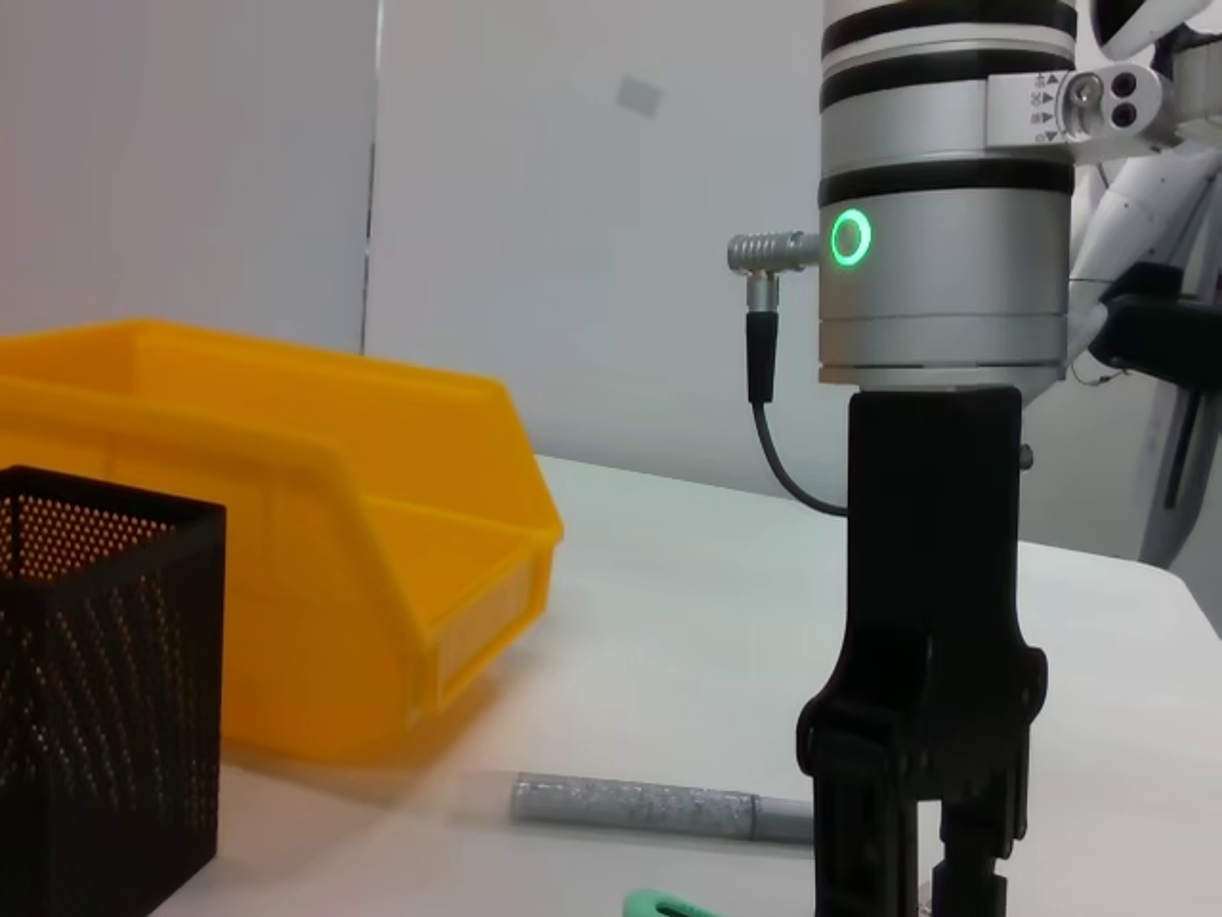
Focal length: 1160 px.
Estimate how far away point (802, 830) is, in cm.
38.9
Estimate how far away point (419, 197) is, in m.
0.871
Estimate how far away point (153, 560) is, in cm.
29.7
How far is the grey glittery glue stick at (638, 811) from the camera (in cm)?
37.0
